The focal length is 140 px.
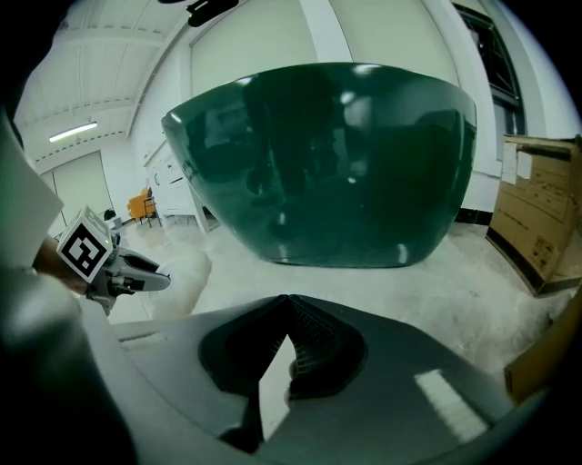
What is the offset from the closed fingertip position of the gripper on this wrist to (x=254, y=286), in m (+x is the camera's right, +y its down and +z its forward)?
(-0.109, 0.126, 0.312)

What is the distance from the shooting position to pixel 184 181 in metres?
0.752

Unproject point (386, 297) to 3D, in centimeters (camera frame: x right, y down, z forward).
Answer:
(25.2, 17.6, 30.1)

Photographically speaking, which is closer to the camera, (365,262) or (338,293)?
(338,293)

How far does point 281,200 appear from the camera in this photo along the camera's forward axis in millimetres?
320

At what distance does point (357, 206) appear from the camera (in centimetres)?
28.7

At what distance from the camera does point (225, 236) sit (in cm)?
80.2

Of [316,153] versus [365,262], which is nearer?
[316,153]

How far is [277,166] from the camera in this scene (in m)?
0.269

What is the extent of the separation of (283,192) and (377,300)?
1.183ft

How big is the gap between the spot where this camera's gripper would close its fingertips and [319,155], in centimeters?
24.5

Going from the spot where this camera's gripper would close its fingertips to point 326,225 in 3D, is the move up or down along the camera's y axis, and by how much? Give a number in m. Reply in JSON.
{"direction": "up", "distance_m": 0.065}

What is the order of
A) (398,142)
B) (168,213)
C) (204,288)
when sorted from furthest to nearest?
(168,213) > (204,288) > (398,142)

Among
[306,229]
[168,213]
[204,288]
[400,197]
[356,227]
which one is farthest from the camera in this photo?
[168,213]

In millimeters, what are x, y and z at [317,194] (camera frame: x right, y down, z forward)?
(59, -78, 291)

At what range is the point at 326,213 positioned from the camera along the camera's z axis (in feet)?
1.038

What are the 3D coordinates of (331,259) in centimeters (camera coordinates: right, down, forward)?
(12.7, 8.9, 41.3)

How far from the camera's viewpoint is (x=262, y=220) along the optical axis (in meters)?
0.375

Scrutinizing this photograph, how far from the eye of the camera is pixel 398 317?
0.798ft

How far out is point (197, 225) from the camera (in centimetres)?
111.2

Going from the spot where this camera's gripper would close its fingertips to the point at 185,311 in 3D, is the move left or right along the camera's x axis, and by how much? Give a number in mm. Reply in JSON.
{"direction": "left", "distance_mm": 325}

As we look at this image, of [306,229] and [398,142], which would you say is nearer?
[398,142]

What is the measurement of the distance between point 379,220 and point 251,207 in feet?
1.056

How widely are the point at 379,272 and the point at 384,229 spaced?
0.164m

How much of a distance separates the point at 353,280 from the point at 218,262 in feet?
1.769

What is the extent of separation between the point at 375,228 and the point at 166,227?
6.233 feet

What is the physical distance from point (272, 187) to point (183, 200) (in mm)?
935
